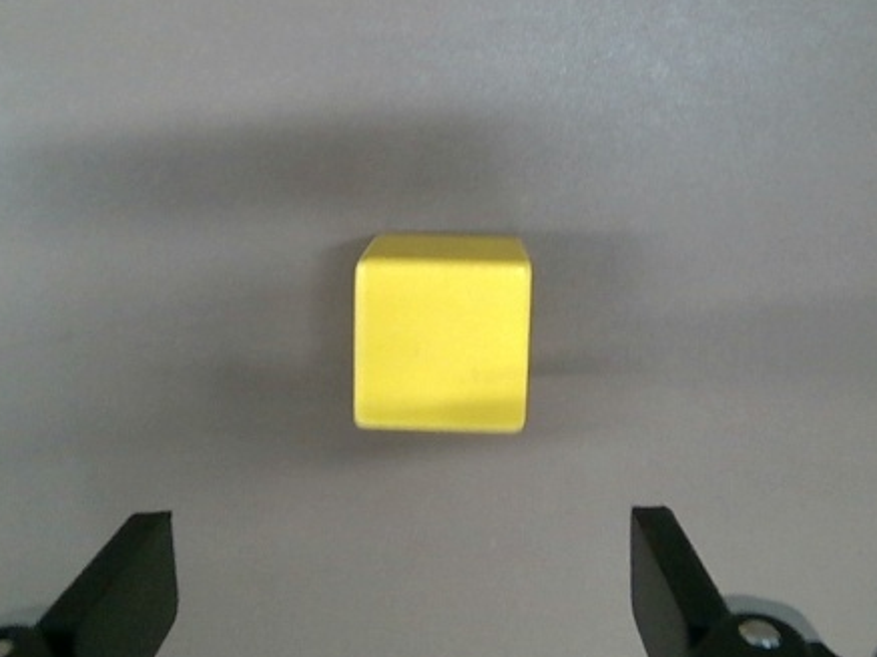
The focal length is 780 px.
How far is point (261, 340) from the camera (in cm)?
27.1
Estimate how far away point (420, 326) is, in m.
0.22
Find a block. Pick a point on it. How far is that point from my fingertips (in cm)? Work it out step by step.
Where the fingertips would meet: pixel (403, 523), depth ≈ 16.4 cm
Block: pixel (438, 336), depth ≈ 22.2 cm
Ahead = object depth − fingertip depth = 22.2 − 16.4 = 5.8 cm
Right of the fingertips ≈ 0.6 cm
Down from the fingertips ≈ -3.2 cm
Distance = √(ahead² + right² + down²) = √(5.8² + 0.6² + (-3.2)²) = 6.7 cm
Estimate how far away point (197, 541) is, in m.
0.28
